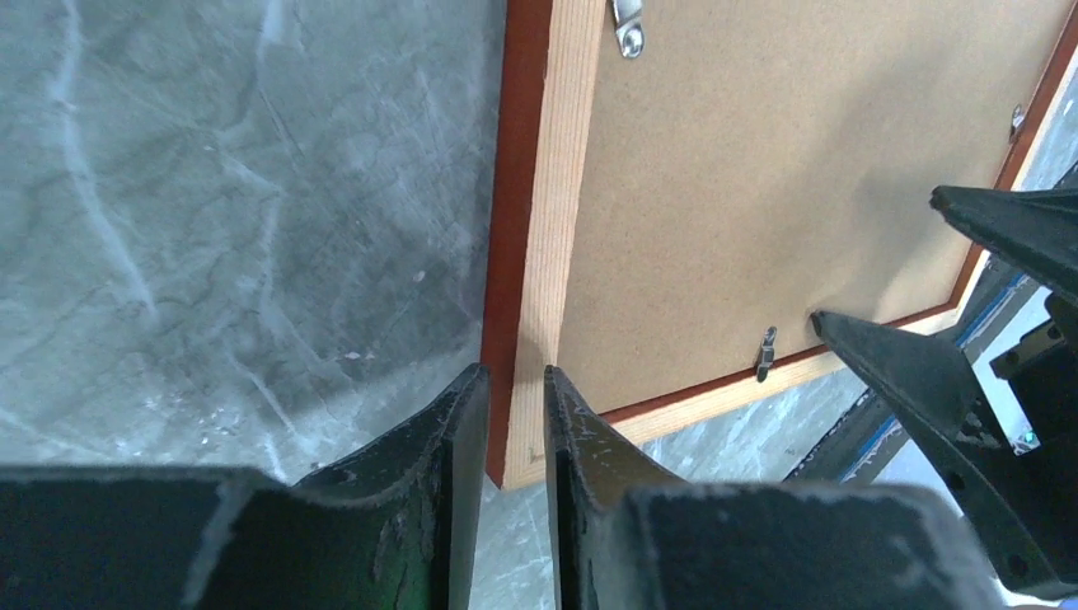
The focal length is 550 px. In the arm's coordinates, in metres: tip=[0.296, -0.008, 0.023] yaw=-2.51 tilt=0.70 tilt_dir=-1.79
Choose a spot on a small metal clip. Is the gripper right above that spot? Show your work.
Small metal clip: pixel (765, 359)
Where the gripper would land: (514, 372)
Gap right in the picture ≈ 0.121 m
Gap up in the picture ≈ -0.036 m, after correcting for the viewing angle (in raw pixels, the point is above the landing spot)
Picture right, in the arm's axes = (cos(yaw), sin(yaw)) = (cos(-2.51), sin(-2.51)) = (-0.807, -0.590)
Picture up, in the arm's axes = (-sin(yaw), cos(yaw)) = (0.590, -0.807)
Move = gap right × picture right + gap up × picture up = 0.121 × (-0.807, -0.590) + (-0.036) × (0.590, -0.807) = (-0.119, -0.042) m
Goal = tip + move = (0.296, -0.008) + (-0.119, -0.042) = (0.177, -0.050) m
Distance to move = √((-0.119)² + (-0.042)²) = 0.126 m
Lined up (within 0.02 m)? 0.126 ≥ 0.02, so no
